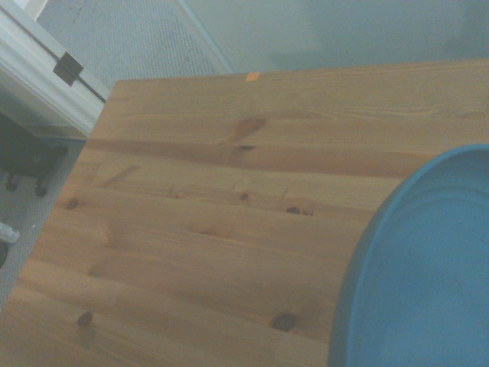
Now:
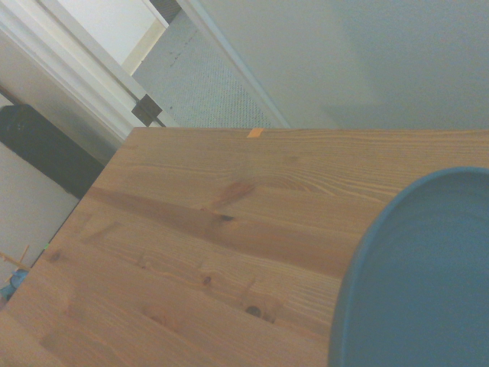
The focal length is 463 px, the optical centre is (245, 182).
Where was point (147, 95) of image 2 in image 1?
[66, 53]
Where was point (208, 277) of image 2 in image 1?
[245, 194]
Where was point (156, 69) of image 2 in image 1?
[56, 26]
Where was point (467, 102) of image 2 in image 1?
[395, 44]
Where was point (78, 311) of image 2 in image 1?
[120, 242]
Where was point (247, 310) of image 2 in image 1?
[287, 211]
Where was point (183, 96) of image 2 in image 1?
[95, 53]
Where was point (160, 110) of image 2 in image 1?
[82, 68]
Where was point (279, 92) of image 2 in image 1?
[228, 43]
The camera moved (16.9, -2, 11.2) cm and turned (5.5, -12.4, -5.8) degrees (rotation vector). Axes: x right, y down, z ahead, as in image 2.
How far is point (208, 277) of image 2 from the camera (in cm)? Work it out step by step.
In image 1: (245, 194)
Lens distortion: small
With the camera's turn undone = (245, 194) rotated by (-5.5, 12.4, 5.8) degrees = (343, 245)
Shift in x = 343 − 208 = 135 px
Pixels from centre = 343 − 245 = 98 px
Depth = (focal length × move right − pixels from centre × move ahead) / shift = (463 × 16.9 − 98 × 11.2) / 135 = (7824.7 − 1097.6) / 135 = 6727.1 / 135 = 49.8 cm
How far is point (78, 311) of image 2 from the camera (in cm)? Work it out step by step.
In image 1: (120, 242)
Lens distortion: small
With the camera's turn undone = (120, 242) rotated by (-5.5, 12.4, 5.8) degrees = (214, 277)
Shift in x = 214 − 78 = 136 px
Pixels from centre = 214 − 245 = -31 px
Depth = (focal length × move right − pixels from centre × move ahead) / shift = (463 × 16.9 − (-31) × 11.2) / 136 = (7824.7 − (-347.2)) / 136 = 8171.9 / 136 = 60.1 cm
